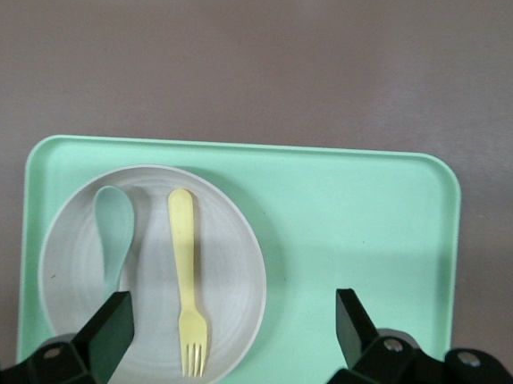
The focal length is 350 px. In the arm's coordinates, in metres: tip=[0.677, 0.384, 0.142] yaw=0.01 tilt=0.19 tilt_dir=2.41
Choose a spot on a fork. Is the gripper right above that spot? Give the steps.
Fork: pixel (193, 328)
Where the gripper would land: (266, 241)
Gap right in the image ≈ -0.064 m
Gap up in the image ≈ -0.075 m
Image right, in the arm's axes = (cos(yaw), sin(yaw)) = (cos(0.01), sin(0.01)) = (1.000, 0.010)
Image up, in the arm's axes = (-sin(yaw), cos(yaw)) = (-0.010, 1.000)
Move = gap right * image right + gap up * image up = -0.064 * (1.000, 0.010) + (-0.075) * (-0.010, 1.000) = (-0.063, -0.076) m
Goal = tip + move = (0.677, 0.384) + (-0.063, -0.076) = (0.614, 0.308) m
Distance to move = sqrt((-0.063)^2 + (-0.076)^2) = 0.099 m
Lined up (within 0.02 m)? 0.099 >= 0.02, so no
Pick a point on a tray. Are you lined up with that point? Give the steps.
Tray: pixel (364, 221)
Where the gripper would land: (266, 241)
Gap right in the image ≈ 0.083 m
Gap up in the image ≈ 0.017 m
Image right, in the arm's axes = (cos(yaw), sin(yaw)) = (cos(0.01), sin(0.01)) = (1.000, 0.010)
Image up, in the arm's axes = (-sin(yaw), cos(yaw)) = (-0.010, 1.000)
Move = gap right * image right + gap up * image up = 0.083 * (1.000, 0.010) + 0.017 * (-0.010, 1.000) = (0.083, 0.018) m
Goal = tip + move = (0.677, 0.384) + (0.083, 0.018) = (0.760, 0.402) m
Distance to move = sqrt(0.083^2 + 0.018^2) = 0.085 m
Lined up (within 0.02 m)? 0.085 >= 0.02, so no
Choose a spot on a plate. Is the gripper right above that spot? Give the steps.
Plate: pixel (231, 271)
Where the gripper would land: (266, 241)
Gap right in the image ≈ -0.031 m
Gap up in the image ≈ -0.028 m
Image right, in the arm's axes = (cos(yaw), sin(yaw)) = (cos(0.01), sin(0.01)) = (1.000, 0.010)
Image up, in the arm's axes = (-sin(yaw), cos(yaw)) = (-0.010, 1.000)
Move = gap right * image right + gap up * image up = -0.031 * (1.000, 0.010) + (-0.028) * (-0.010, 1.000) = (-0.031, -0.028) m
Goal = tip + move = (0.677, 0.384) + (-0.031, -0.028) = (0.646, 0.356) m
Distance to move = sqrt((-0.031)^2 + (-0.028)^2) = 0.042 m
Lined up (within 0.02 m)? 0.042 >= 0.02, so no
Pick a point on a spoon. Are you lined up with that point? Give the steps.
Spoon: pixel (113, 210)
Where the gripper would land: (266, 241)
Gap right in the image ≈ -0.129 m
Gap up in the image ≈ 0.028 m
Image right, in the arm's axes = (cos(yaw), sin(yaw)) = (cos(0.01), sin(0.01)) = (1.000, 0.010)
Image up, in the arm's axes = (-sin(yaw), cos(yaw)) = (-0.010, 1.000)
Move = gap right * image right + gap up * image up = -0.129 * (1.000, 0.010) + 0.028 * (-0.010, 1.000) = (-0.129, 0.027) m
Goal = tip + move = (0.677, 0.384) + (-0.129, 0.027) = (0.548, 0.411) m
Distance to move = sqrt((-0.129)^2 + 0.027^2) = 0.132 m
Lined up (within 0.02 m)? 0.132 >= 0.02, so no
